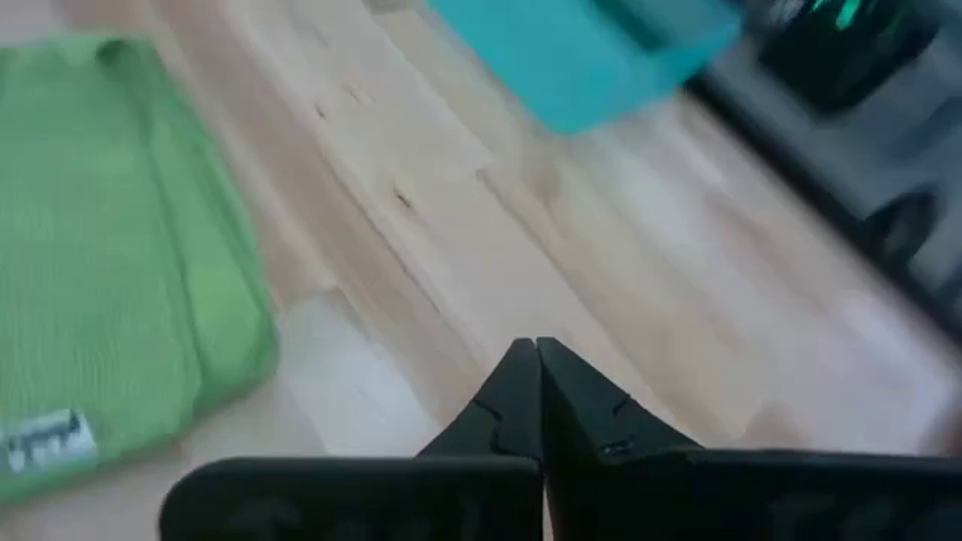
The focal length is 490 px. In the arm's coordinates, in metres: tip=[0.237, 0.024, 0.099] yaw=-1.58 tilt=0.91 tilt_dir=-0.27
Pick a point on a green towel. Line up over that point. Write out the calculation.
Green towel: pixel (139, 340)
Going straight down, the gripper lands at: (417, 446)
Error right in the picture ≈ -0.120 m
Error up in the picture ≈ 0.035 m
Picture right, in the arm's axes = (cos(yaw), sin(yaw)) = (cos(-1.58), sin(-1.58)) = (-0.009, -1.000)
Picture up, in the arm's axes = (-sin(yaw), cos(yaw)) = (1.000, -0.009)
Move = error right × picture right + error up × picture up = -0.120 × (-0.009, -1.000) + 0.035 × (1.000, -0.009) = (0.036, 0.120) m
Target = tip + move = (0.237, 0.024) + (0.036, 0.120) = (0.273, 0.144) m
Distance to move = √(0.036² + 0.120²) = 0.125 m
Lined up before moving (within 0.02 m)? 0.125 ≥ 0.02, so no
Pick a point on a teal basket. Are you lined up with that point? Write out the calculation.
Teal basket: pixel (589, 57)
Going straight down, the gripper lands at: (417, 446)
Error right in the picture ≈ 0.084 m
Error up in the picture ≈ 0.233 m
Picture right, in the arm's axes = (cos(yaw), sin(yaw)) = (cos(-1.58), sin(-1.58)) = (-0.009, -1.000)
Picture up, in the arm's axes = (-sin(yaw), cos(yaw)) = (1.000, -0.009)
Move = error right × picture right + error up × picture up = 0.084 × (-0.009, -1.000) + 0.233 × (1.000, -0.009) = (0.232, -0.086) m
Target = tip + move = (0.237, 0.024) + (0.232, -0.086) = (0.469, -0.062) m
Distance to move = √(0.232² + (-0.086)²) = 0.247 m
Lined up (within 0.02 m)? 0.247 ≥ 0.02, so no
